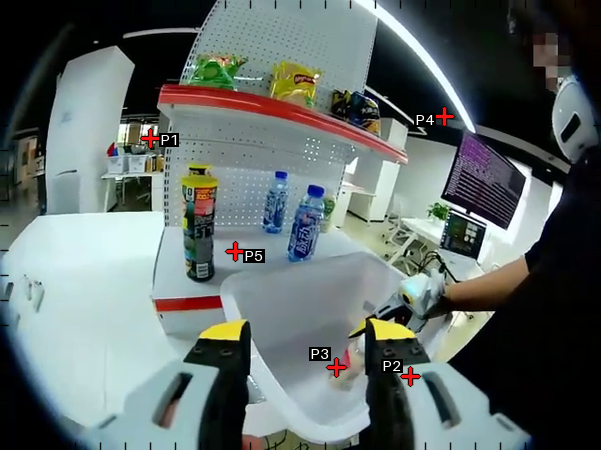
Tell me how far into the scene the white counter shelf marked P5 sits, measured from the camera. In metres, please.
0.51 metres.
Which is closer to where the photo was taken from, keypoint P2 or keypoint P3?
Keypoint P2.
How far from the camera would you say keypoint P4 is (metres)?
2.88 metres.
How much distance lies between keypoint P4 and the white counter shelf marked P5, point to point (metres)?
4.55 metres.
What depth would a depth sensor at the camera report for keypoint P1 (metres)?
3.60 metres.
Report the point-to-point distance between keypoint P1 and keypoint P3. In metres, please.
5.94 metres.
